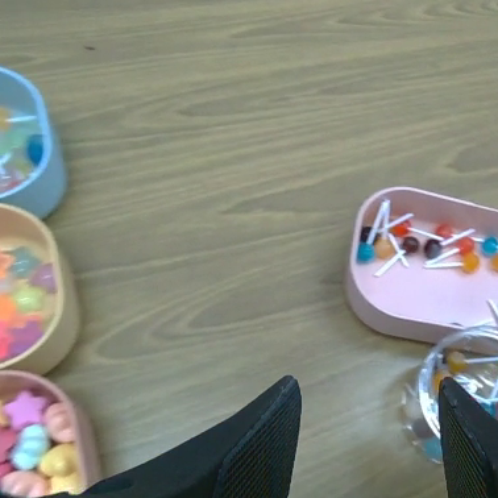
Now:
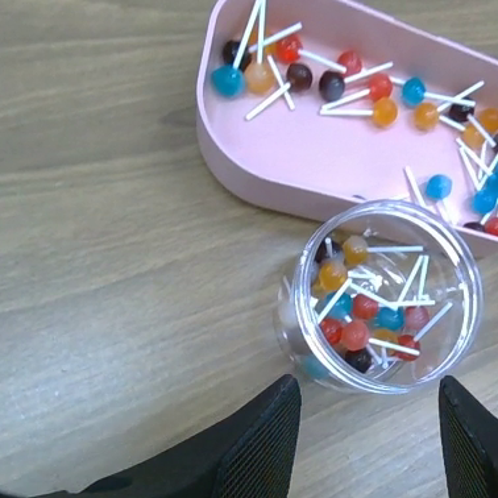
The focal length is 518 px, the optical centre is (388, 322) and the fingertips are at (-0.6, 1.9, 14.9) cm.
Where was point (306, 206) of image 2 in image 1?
[420, 332]
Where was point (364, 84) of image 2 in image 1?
[455, 245]
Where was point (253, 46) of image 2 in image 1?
[380, 229]
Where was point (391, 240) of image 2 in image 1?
[482, 353]
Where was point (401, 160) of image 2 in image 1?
[484, 294]
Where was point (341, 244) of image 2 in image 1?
[446, 358]
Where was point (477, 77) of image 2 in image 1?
out of view
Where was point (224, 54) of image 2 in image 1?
[361, 236]
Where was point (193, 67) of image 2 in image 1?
[340, 244]
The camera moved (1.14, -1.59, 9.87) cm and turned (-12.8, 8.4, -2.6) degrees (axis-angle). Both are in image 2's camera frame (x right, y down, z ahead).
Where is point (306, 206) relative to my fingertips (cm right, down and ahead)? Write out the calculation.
Same point in image 1: (420, 332)
Lens distortion: small
Without the rotation = (420, 332) rotated by (12.8, -8.4, 2.6) degrees = (346, 214)
Shift in x = 346 − 306 = 40 px
Pixels from centre = 346 − 388 = -42 px
Depth = (focal length × move right − pixels from centre × move ahead) / shift = (518 × 1.14 − (-42) × 9.87) / 40 = (590.52 − (-414.54)) / 40 = 1005.06 / 40 = 25.1 cm
Right of the camera = (x − centre x) × depth / focal length = (306 − 388) × 25.1 / 518 = -4.0 cm
Down from the camera = (y − centre y) × depth / focal length = (206 − 322) × 25.1 / 518 = -5.6 cm
From the fingertips = (right, down, depth) − fingertips = (-4.0, -5.6, 25.1) − (-0.6, 1.9, 14.9) = (-3.4, -7.5, 10.2) cm
Between the fingers? no
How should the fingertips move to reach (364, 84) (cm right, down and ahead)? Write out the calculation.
Same point in image 1: (455, 245)
Lens distortion: small
Without the rotation = (455, 245) rotated by (12.8, -8.4, 2.6) degrees = (386, 123)
Shift in y = 123 − 84 = 39 px
Pixels from centre = 123 − 322 = -199 px
Depth = (focal length × move down − pixels from centre × move ahead) / shift = (518 × (-1.59) − (-199) × 9.87) / 39 = (-823.62 − (-1964.13)) / 39 = 1140.51 / 39 = 29.2 cm
Right of the camera = (x − centre x) × depth / focal length = (364 − 388) × 29.2 / 518 = -1.4 cm
Down from the camera = (y − centre y) × depth / focal length = (84 − 322) × 29.2 / 518 = -13.4 cm
From the fingertips = (right, down, depth) − fingertips = (-1.4, -13.4, 29.2) − (-0.6, 1.9, 14.9) = (-0.8, -15.3, 14.3) cm
Between the fingers? no
